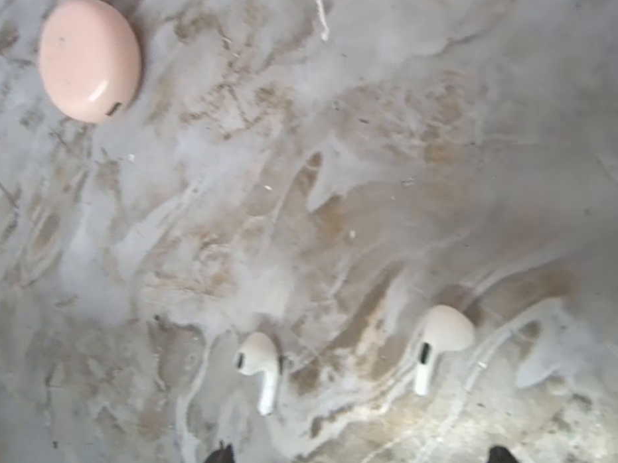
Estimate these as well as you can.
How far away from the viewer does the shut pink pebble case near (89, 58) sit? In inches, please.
7.8 inches.
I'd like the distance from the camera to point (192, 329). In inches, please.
8.3 inches.
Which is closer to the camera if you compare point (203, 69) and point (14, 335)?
Point (203, 69).
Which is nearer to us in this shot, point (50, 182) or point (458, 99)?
Point (458, 99).
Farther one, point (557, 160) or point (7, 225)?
Point (7, 225).
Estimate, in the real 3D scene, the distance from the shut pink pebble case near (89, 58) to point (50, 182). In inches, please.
3.1 inches.
